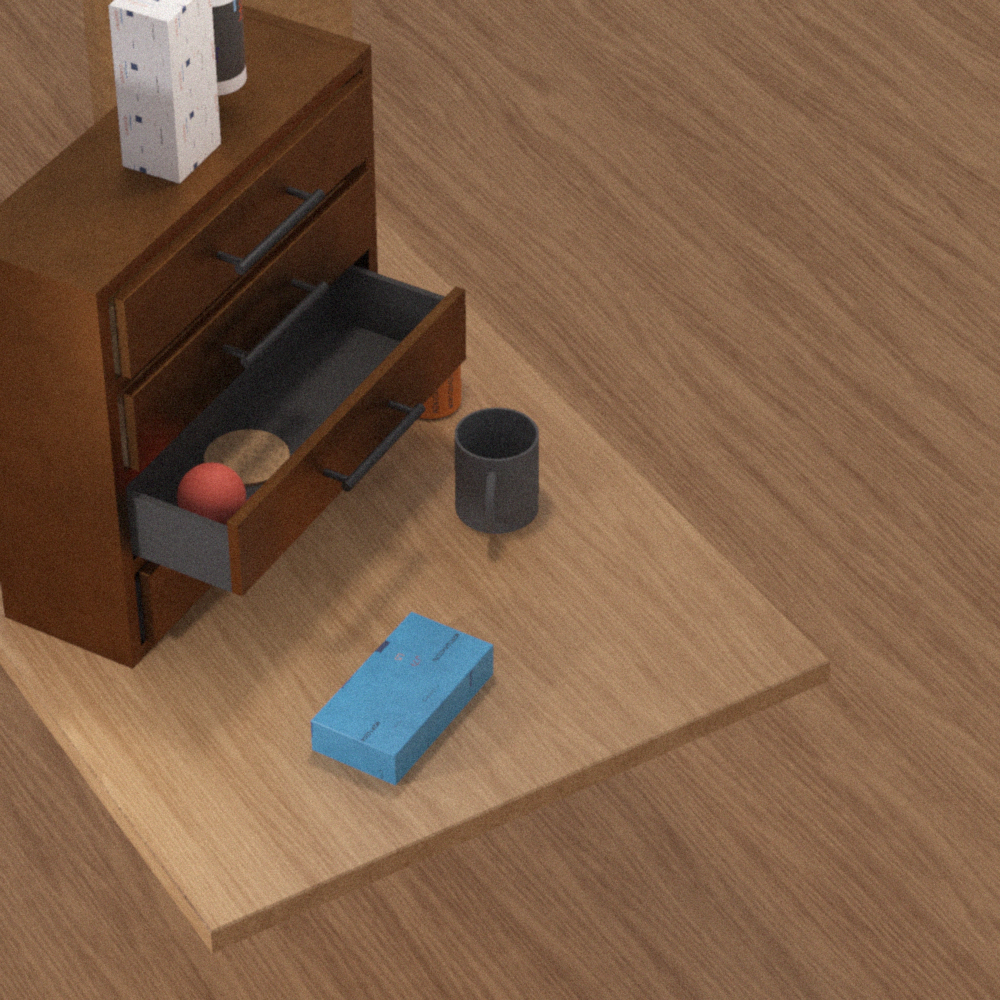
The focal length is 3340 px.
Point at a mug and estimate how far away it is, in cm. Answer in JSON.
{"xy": [496, 470], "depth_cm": 339.7}
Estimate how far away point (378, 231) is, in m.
3.862
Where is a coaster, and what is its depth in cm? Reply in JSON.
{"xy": [249, 454], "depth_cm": 333.9}
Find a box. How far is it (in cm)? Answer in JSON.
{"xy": [402, 698], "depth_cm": 320.5}
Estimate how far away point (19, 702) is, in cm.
422.6
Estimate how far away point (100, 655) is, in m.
3.310
